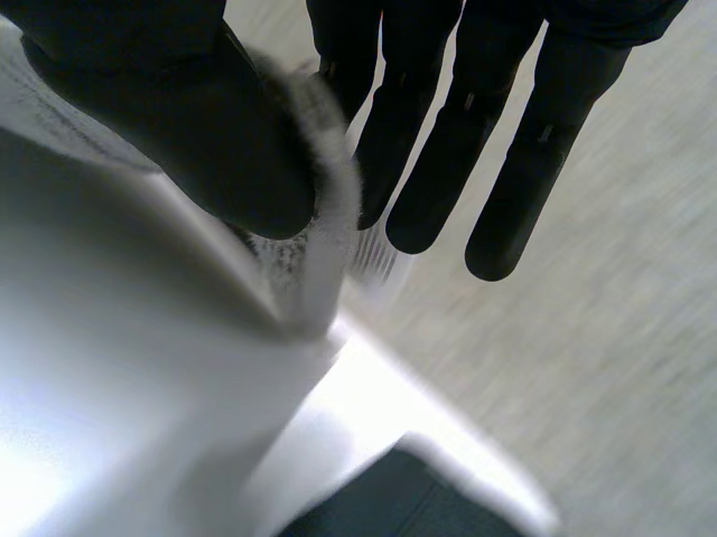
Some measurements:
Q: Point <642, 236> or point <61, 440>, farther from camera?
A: point <642, 236>
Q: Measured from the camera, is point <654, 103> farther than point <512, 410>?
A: No.
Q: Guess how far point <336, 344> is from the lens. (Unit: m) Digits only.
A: 0.473
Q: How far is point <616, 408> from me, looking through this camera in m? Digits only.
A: 0.505
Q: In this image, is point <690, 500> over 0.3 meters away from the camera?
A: Yes.
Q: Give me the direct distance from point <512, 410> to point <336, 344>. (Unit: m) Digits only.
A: 0.238
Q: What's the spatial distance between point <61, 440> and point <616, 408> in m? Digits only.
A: 0.540
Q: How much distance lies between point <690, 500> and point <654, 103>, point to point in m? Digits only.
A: 0.442
